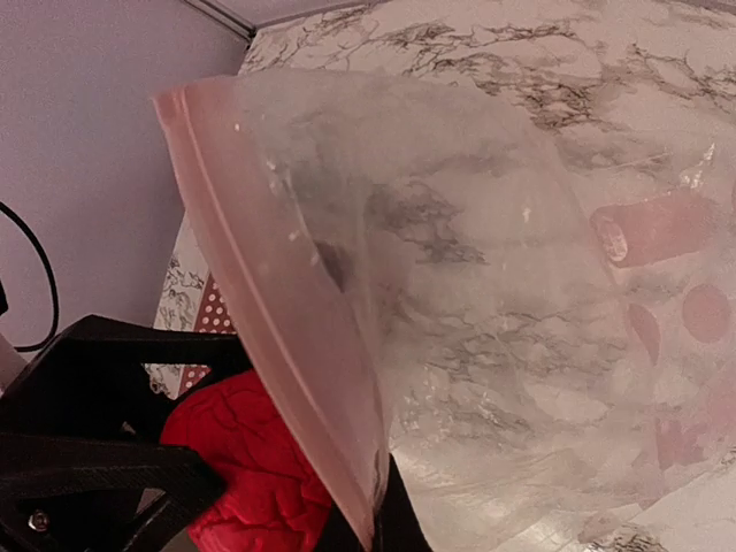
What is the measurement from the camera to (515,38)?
13.66 inches

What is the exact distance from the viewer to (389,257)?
365 millimetres

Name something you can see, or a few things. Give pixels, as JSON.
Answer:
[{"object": "clear bag", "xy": [495, 300]}, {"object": "zipper", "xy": [259, 305]}]

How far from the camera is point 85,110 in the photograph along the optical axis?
0.532 m

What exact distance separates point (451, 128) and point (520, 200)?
10.7 cm

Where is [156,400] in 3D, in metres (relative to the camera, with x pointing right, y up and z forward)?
(-0.084, -0.053, 0.145)

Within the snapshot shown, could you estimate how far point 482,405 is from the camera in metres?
0.312

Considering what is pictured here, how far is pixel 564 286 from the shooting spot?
0.290 meters

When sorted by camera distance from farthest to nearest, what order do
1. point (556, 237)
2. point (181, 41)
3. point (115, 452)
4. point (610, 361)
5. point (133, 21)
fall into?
point (181, 41), point (133, 21), point (556, 237), point (610, 361), point (115, 452)

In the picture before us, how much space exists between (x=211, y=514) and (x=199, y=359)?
0.054 metres

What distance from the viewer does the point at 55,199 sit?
1.753ft

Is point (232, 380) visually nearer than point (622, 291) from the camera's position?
Yes

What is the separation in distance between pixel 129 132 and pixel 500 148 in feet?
2.047

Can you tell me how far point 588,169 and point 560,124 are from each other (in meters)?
0.051

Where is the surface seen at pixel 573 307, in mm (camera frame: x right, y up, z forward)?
(170, -27, 281)

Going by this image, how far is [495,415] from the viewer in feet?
0.999

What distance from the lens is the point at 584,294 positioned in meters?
0.278
